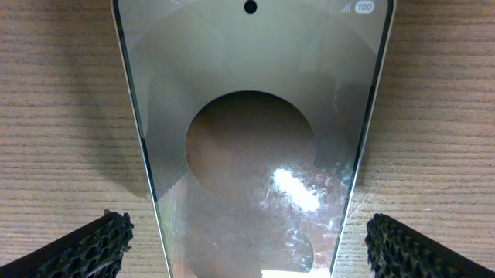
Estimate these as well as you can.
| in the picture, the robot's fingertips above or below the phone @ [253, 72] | below |
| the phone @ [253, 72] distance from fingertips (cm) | 5.7 |
